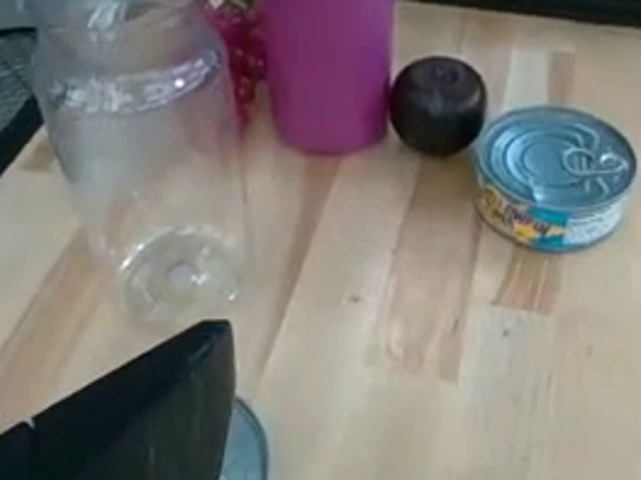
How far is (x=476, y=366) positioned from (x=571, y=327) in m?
0.053

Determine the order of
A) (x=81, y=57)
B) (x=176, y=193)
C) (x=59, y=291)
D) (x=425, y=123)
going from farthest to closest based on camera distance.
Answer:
(x=425, y=123) > (x=59, y=291) > (x=176, y=193) > (x=81, y=57)

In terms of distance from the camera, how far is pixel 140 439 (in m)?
0.078

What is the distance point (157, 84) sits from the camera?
286 millimetres

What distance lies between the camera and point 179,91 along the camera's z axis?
293 millimetres

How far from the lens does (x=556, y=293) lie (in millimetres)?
390

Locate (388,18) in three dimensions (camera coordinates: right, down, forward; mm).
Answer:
(38, -120, 425)

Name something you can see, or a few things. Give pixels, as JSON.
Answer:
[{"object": "clear bottle", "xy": [127, 84]}]

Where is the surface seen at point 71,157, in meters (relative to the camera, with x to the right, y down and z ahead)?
(-0.093, -0.032, 0.311)

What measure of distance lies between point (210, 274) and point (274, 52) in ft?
0.453

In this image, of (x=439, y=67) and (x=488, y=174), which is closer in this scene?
(x=488, y=174)

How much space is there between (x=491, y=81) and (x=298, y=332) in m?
0.236

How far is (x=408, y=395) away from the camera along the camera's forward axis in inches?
13.91

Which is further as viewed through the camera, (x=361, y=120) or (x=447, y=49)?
(x=447, y=49)

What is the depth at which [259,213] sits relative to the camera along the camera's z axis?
438 millimetres

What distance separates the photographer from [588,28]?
0.560 meters

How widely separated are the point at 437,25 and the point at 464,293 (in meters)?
0.251

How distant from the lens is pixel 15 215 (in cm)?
44.5
